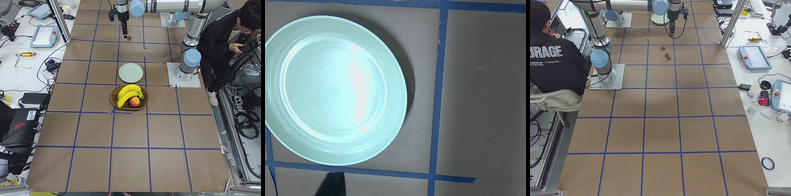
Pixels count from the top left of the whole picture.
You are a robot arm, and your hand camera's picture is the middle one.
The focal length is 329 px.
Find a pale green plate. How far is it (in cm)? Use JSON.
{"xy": [330, 90], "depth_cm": 43.5}
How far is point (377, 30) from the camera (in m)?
0.409
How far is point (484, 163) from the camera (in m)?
0.458
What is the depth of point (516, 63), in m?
0.408
